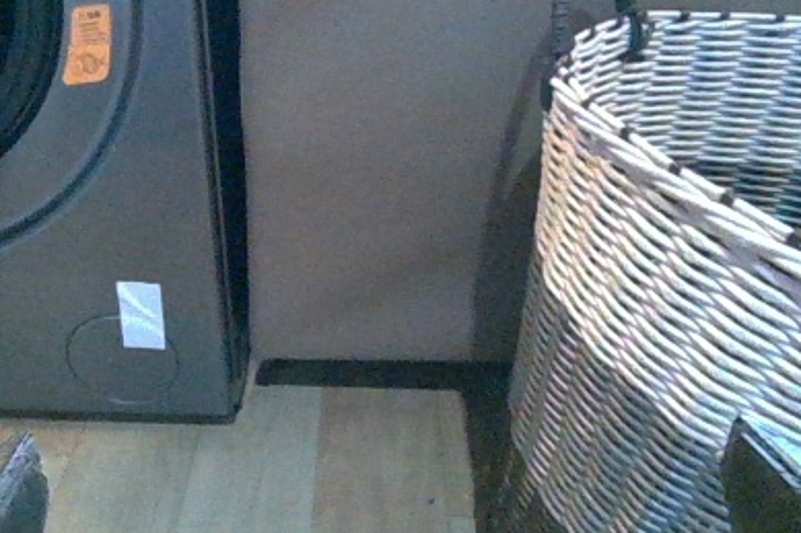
Which way must you shift to be aligned with the woven grey-and-black wicker basket at (750, 354): left or right? Use a full sentence.
Answer: To center on the woven grey-and-black wicker basket at (750, 354), the arm must translate right.
Teleop check — nudging the hand 20 centimetres forward, would it still be short of the woven grey-and-black wicker basket at (750, 354)? (Y/N)
Answer: Y
